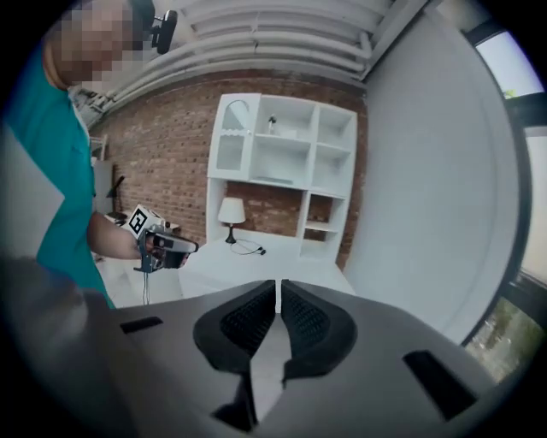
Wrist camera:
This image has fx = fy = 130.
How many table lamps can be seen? Just one
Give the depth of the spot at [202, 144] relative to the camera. 108.2 cm
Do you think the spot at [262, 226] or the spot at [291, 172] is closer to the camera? the spot at [291, 172]
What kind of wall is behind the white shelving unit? It is an exposed brick wall.
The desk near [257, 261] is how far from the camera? 85.5 cm
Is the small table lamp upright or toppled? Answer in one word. Upright
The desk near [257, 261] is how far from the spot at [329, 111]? 120.7 cm
